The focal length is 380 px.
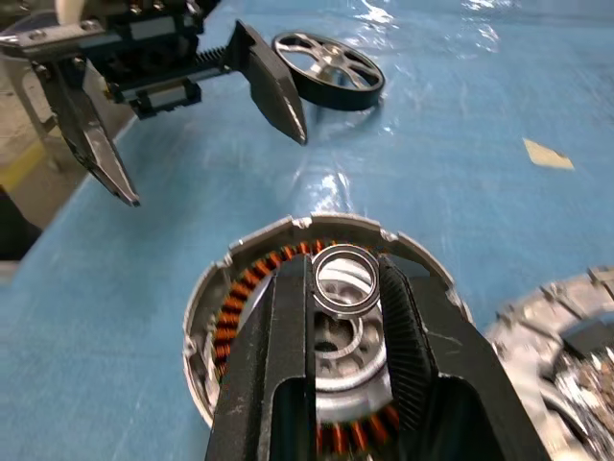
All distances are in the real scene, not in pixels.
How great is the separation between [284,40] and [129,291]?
194 millimetres

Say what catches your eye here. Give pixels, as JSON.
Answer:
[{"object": "small silver metal ring", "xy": [343, 279]}]

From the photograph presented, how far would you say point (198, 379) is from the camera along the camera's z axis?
11.5 cm

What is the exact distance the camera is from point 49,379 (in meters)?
0.15

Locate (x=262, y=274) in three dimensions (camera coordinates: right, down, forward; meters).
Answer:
(-0.015, 0.016, 0.143)

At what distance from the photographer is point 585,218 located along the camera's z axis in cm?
20.7

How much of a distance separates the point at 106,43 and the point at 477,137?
223mm

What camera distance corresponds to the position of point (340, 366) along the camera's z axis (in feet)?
0.39

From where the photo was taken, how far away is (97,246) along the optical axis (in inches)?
7.55

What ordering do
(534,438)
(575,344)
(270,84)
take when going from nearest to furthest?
(534,438)
(575,344)
(270,84)

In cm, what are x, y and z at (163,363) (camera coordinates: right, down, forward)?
(-5.5, 5.3, 15.2)

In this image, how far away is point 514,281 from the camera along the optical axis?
178 mm

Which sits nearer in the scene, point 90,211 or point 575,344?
point 575,344

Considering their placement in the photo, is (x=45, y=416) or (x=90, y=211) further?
(x=90, y=211)

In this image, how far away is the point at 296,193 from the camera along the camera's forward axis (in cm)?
21.7

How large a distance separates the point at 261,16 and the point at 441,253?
32.6 centimetres

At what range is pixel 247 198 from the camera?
0.21m

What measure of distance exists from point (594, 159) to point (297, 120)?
0.20 metres
